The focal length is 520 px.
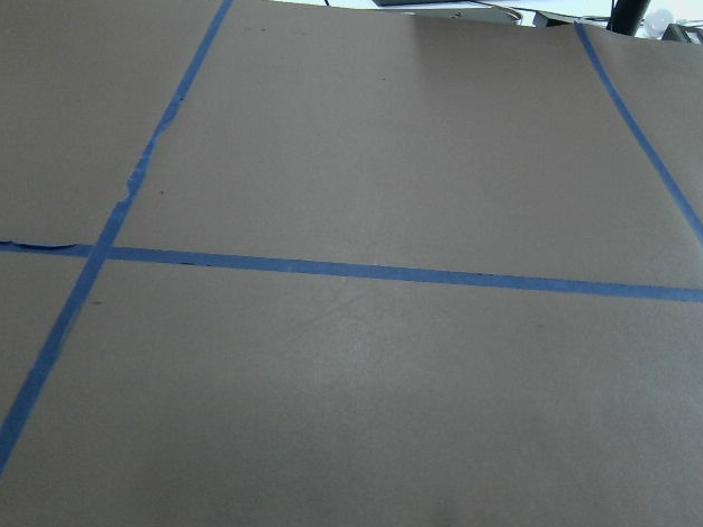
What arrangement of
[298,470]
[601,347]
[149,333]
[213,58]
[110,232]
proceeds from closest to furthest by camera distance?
[298,470] < [149,333] < [601,347] < [110,232] < [213,58]

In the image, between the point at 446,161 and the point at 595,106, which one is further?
the point at 595,106

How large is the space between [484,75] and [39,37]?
16.62 inches

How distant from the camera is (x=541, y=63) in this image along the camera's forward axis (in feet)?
1.76

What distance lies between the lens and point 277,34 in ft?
1.73

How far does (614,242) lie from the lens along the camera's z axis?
1.177ft

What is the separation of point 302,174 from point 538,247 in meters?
0.17

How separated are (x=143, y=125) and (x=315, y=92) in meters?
0.15

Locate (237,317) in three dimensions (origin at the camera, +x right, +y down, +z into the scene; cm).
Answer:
(-6.3, 3.0, 28.7)

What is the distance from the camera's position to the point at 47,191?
0.34 metres

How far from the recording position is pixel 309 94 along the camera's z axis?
1.485ft

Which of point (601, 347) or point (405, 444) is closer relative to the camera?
point (405, 444)

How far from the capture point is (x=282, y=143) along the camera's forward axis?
0.40 metres

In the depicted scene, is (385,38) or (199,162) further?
(385,38)

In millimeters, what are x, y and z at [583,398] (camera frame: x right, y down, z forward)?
(122, 71, 273)

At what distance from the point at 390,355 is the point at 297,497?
8.7 cm

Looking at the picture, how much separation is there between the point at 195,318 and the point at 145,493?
0.09m

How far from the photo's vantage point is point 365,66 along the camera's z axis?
0.50 m

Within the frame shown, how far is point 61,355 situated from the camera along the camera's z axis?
0.854 feet

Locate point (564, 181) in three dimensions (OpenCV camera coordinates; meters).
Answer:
(0.164, -0.063, 0.401)

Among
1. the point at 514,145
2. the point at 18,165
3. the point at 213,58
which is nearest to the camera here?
the point at 18,165

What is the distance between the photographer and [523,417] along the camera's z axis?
26.2 cm

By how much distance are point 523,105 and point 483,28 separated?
16.0cm
